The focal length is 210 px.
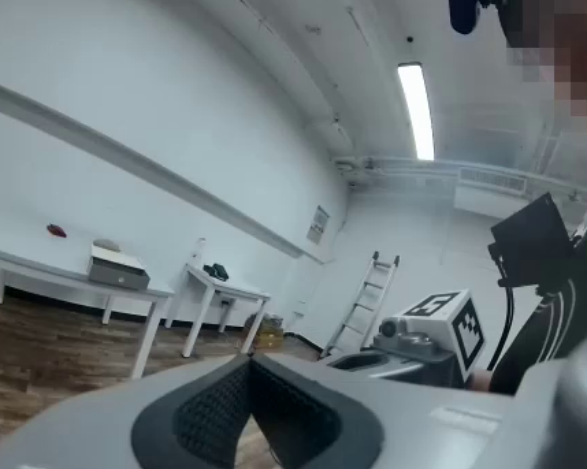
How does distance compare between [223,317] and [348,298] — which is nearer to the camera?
[223,317]

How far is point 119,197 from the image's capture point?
1.323m

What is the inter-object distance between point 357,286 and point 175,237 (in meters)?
2.933

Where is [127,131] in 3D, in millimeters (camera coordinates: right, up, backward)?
(-1195, 822, -1182)

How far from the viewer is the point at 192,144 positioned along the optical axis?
1.627 m

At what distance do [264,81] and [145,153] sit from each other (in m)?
1.628

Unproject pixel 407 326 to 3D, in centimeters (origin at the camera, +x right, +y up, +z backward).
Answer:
(12.8, -9.6, -20.6)

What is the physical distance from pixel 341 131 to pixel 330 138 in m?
0.461

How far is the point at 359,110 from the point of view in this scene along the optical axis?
259.0cm

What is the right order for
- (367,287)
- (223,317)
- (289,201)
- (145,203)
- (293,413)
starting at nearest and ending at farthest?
(293,413) < (145,203) < (223,317) < (289,201) < (367,287)

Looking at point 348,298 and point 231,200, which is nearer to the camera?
point 231,200

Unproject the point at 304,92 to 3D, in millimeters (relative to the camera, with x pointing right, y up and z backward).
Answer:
(188, 1772, -2376)

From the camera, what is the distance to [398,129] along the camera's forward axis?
2635mm

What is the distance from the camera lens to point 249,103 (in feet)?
6.666

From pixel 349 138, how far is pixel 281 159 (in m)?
1.047

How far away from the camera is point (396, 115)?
2444mm

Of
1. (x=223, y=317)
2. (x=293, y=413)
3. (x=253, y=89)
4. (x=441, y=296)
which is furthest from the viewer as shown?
(x=223, y=317)

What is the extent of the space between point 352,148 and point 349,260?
6.201 feet

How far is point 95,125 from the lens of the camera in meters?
0.981

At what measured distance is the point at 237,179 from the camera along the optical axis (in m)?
2.073

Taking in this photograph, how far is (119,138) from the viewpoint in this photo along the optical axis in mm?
1145

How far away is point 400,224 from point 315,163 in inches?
71.27

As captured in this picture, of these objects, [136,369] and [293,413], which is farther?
[136,369]
